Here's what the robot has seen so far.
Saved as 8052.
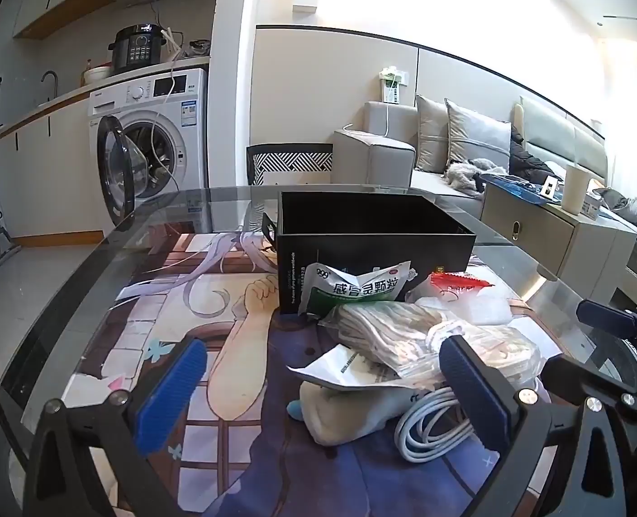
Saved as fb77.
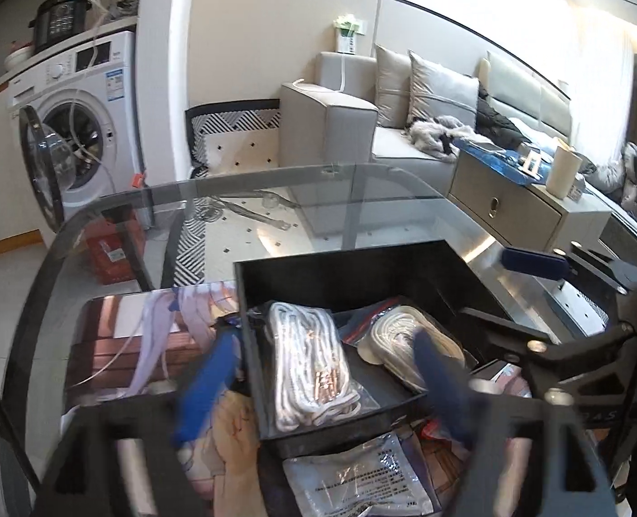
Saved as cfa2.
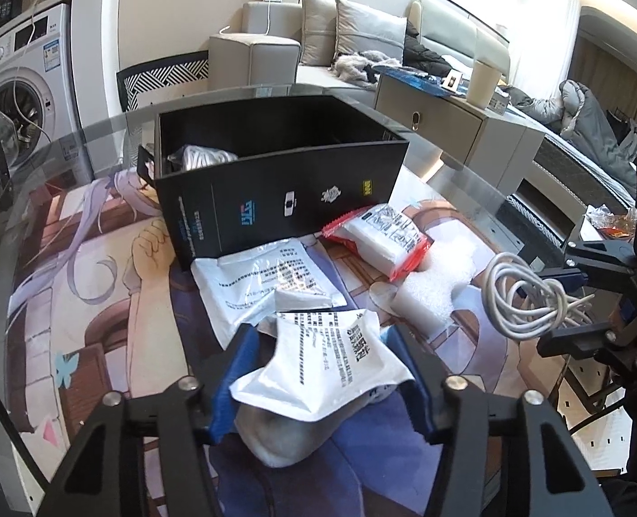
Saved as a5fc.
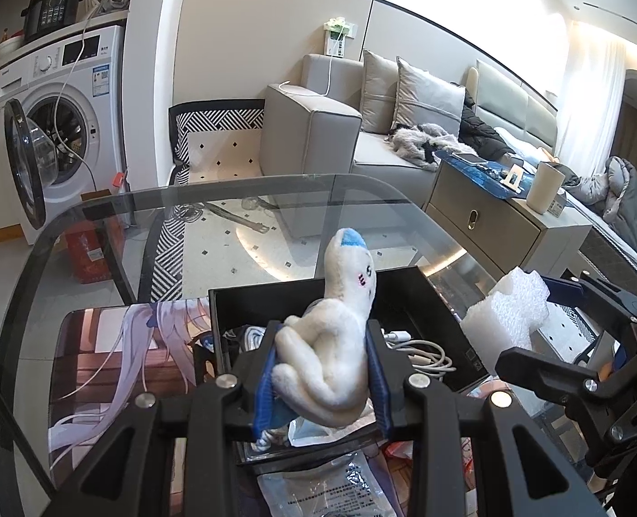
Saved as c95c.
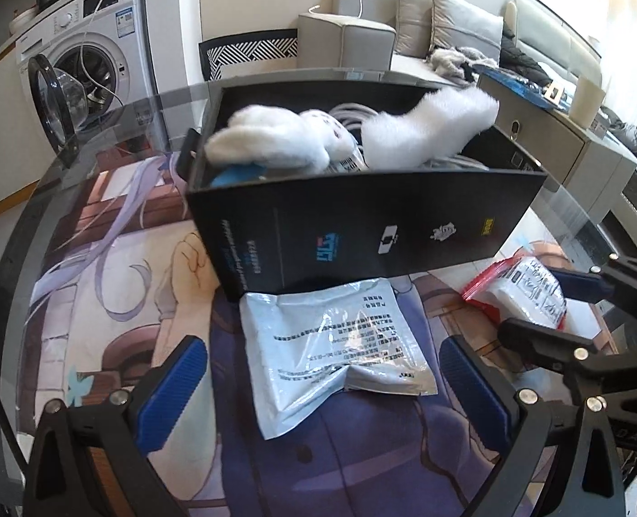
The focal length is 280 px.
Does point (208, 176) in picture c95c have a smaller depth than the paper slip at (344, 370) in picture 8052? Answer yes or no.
yes

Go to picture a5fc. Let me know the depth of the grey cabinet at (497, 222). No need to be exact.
2 ft

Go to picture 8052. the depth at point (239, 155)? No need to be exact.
4 ft

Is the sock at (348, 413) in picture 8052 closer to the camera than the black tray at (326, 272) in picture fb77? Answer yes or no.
yes

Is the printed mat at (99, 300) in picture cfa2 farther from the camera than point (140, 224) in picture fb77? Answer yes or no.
no

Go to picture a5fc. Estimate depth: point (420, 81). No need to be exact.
4 ft

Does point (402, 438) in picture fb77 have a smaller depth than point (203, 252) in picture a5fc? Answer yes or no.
yes

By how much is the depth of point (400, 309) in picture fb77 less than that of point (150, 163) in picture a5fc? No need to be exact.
2 ft

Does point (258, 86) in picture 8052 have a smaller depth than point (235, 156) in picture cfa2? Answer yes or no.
no

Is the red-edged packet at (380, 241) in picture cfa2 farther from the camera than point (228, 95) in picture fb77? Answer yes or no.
no

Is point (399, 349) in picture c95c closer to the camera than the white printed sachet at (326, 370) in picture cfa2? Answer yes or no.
no

